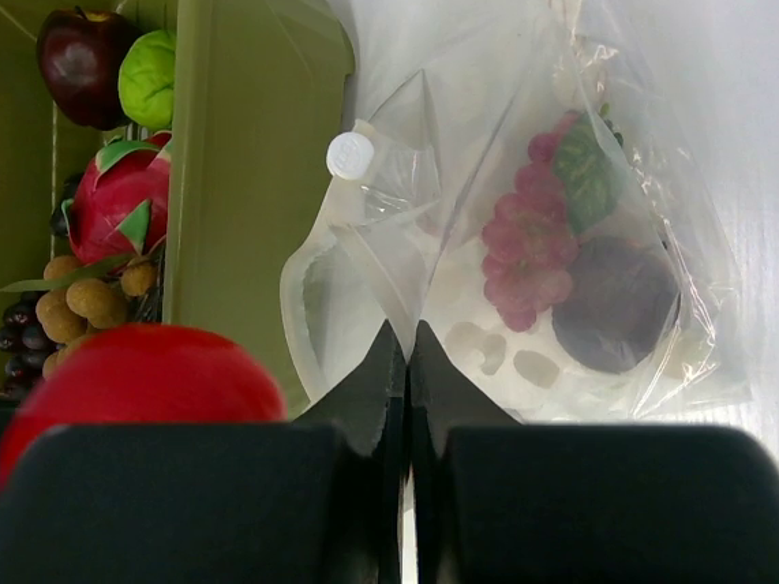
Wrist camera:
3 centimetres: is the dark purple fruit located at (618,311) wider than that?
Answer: yes
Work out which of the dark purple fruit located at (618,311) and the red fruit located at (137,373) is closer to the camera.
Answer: the red fruit
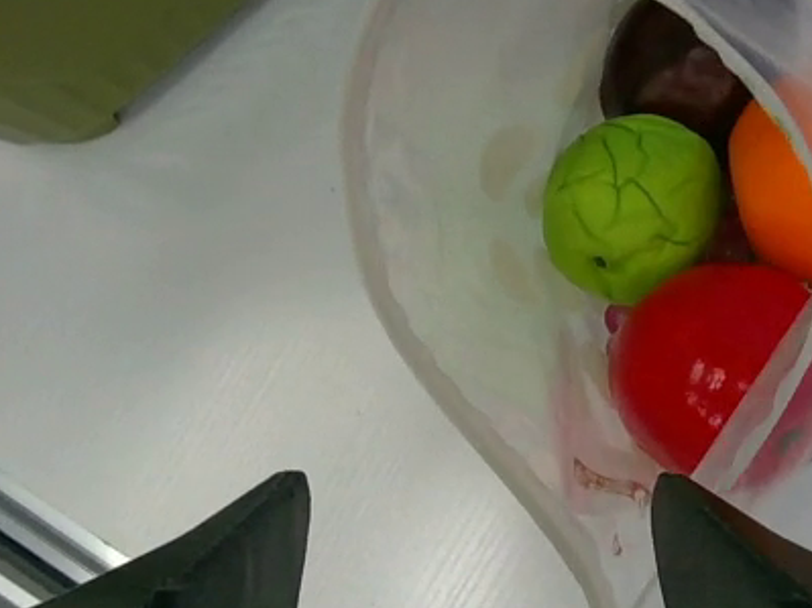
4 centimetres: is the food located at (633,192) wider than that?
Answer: yes
